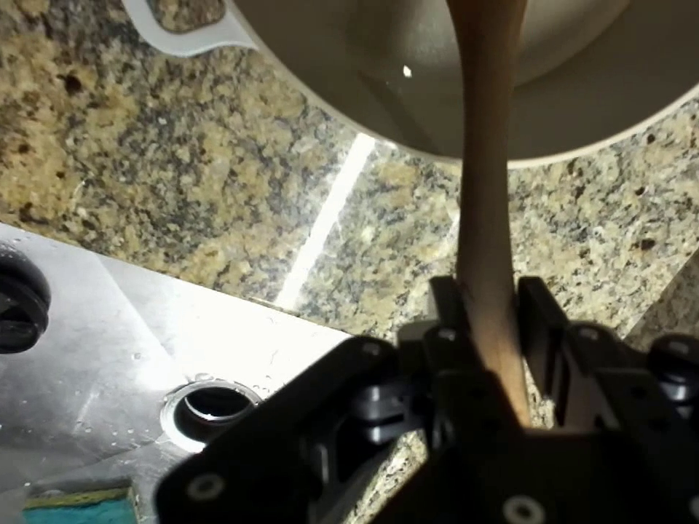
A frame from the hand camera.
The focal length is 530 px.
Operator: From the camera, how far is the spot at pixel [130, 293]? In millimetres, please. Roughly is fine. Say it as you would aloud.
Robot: Five hundred thirty-five millimetres.
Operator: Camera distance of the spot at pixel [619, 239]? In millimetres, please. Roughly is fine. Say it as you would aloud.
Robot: Three hundred seventy-two millimetres.
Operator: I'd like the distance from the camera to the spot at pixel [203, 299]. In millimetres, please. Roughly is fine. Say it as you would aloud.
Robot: Five hundred forty-three millimetres.
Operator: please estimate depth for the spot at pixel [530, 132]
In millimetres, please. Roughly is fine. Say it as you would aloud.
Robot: Two hundred thirty-nine millimetres.
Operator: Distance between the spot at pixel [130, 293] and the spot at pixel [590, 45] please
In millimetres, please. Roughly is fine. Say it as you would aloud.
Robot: Four hundred fifty millimetres.
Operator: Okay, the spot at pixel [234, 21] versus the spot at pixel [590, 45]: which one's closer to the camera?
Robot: The spot at pixel [234, 21].
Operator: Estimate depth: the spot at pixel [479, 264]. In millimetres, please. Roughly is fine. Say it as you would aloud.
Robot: One hundred fifty-seven millimetres.
